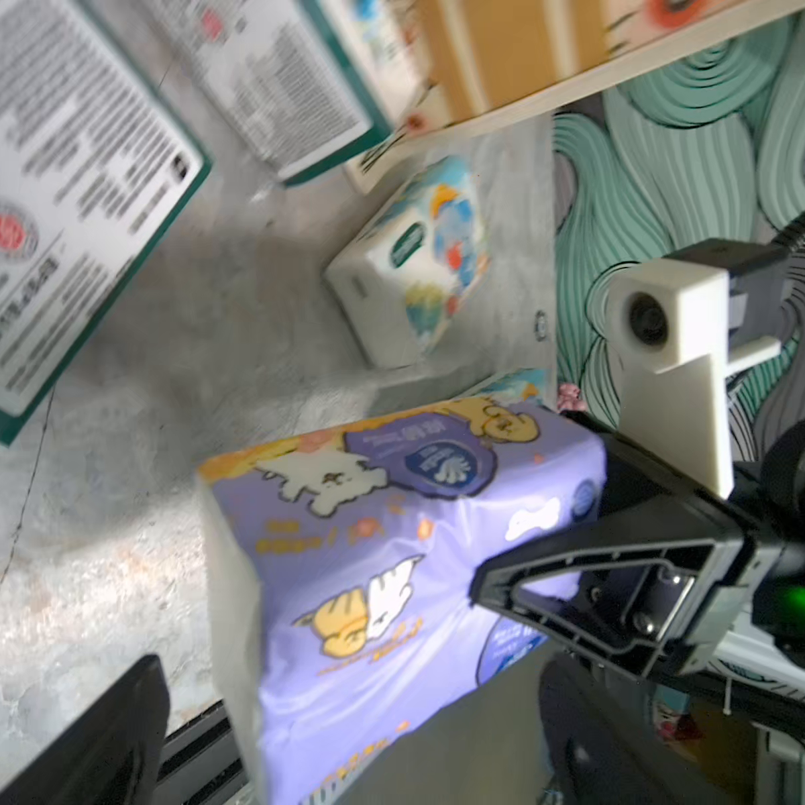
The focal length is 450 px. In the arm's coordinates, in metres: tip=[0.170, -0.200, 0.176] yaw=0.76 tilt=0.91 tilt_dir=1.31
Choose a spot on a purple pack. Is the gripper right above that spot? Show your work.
Purple pack: at (367, 558)
Spot straight below the gripper: (294, 632)
Offset right in the image ≈ 0.019 m
Offset up in the image ≈ 0.013 m
Image right, in the arm's axes = (cos(yaw), sin(yaw)) = (cos(0.76), sin(0.76)) = (0.725, 0.689)
Image up, in the arm's axes = (-sin(yaw), cos(yaw)) = (-0.689, 0.725)
Move = offset right * image right + offset up * image up = 0.019 * (0.725, 0.689) + 0.013 * (-0.689, 0.725) = (0.005, 0.023) m
New position = tip + move = (0.170, -0.200) + (0.005, 0.023) = (0.175, -0.177) m
Length of the move = sqrt(0.005^2 + 0.023^2) = 0.024 m
Lined up (within 0.02 m)? 0.024 >= 0.02, so no
